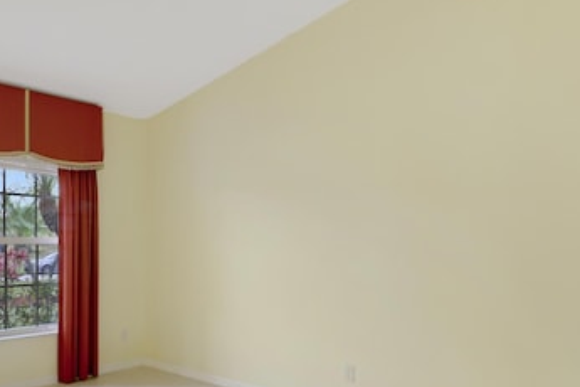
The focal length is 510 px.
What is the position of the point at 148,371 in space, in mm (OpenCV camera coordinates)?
(-1383, 1736, 4742)

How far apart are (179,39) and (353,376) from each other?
2775 mm

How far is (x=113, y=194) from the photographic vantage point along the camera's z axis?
4794 millimetres

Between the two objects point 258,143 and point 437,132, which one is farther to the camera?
point 258,143

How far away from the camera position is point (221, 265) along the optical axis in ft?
14.7

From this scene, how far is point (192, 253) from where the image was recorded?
4.70m

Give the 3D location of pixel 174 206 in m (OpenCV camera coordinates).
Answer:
(-1.13, 0.13, 4.89)

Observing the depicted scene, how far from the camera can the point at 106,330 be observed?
4.62 m

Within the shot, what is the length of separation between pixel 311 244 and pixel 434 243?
90 cm

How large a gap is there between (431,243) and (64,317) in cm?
304

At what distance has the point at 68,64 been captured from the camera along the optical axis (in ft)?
12.8

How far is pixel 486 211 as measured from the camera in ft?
10.7

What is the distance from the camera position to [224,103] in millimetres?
4564

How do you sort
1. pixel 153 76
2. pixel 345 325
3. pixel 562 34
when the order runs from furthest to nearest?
1. pixel 153 76
2. pixel 345 325
3. pixel 562 34

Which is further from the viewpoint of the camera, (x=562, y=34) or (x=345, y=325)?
(x=345, y=325)

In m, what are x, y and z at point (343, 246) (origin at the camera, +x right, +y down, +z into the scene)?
(0.37, 0.39, 3.76)

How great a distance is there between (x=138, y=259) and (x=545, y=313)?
351 cm

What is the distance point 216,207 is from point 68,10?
1975mm

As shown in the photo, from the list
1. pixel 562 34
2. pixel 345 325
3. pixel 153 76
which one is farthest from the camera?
pixel 153 76

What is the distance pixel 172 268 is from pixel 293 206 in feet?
5.03

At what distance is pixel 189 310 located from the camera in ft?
15.3

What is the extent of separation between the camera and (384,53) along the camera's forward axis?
3.75m
